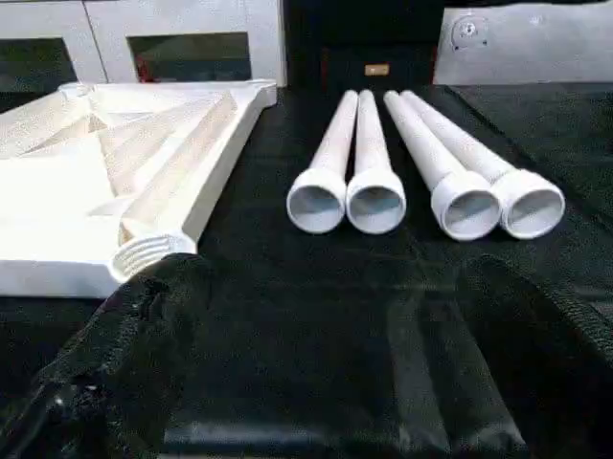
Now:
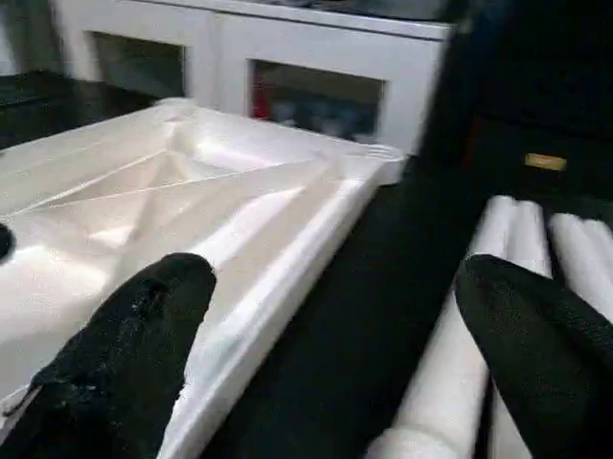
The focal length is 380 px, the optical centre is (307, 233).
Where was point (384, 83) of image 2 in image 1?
[246, 34]
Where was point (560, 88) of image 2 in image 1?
[370, 13]
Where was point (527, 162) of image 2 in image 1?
[366, 72]
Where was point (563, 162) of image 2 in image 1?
[386, 66]
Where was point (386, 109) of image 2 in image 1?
[253, 55]
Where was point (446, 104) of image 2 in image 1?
[297, 42]
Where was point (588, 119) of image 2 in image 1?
[394, 32]
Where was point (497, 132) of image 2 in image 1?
[339, 55]
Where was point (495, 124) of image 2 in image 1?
[336, 50]
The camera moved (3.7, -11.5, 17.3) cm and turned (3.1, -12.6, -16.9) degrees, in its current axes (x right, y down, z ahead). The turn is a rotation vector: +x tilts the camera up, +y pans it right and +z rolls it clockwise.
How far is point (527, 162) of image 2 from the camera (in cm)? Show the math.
In image 1: (366, 72)
Lens distortion: small
Corrected for the turn = (366, 72) rotated by (-3.1, 12.6, 16.9) degrees = (498, 122)
Parallax in y = 122 - 162 = -40 px
Pixels from centre = 122 - 233 = -111 px
Depth = (focal length * move down - pixels from centre * move ahead) / parallax = (380 * (-11.5) - (-111) * 17.3) / (-40) = (-4370 - (-1920.3)) / (-40) = -2449.7 / (-40) = 61.2 cm
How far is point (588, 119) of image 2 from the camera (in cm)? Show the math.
In image 1: (394, 32)
Lens distortion: small
Corrected for the turn = (394, 32) rotated by (-3.1, 12.6, 16.9) degrees = (541, 88)
Parallax in x = 541 - 588 = -47 px
Pixels from centre = 541 - 307 = 234 px
Depth = (focal length * move right - pixels from centre * move ahead) / parallax = (380 * 3.7 - 234 * 17.3) / (-47) = (1406 - 4048.2) / (-47) = -2642.2 / (-47) = 56.2 cm
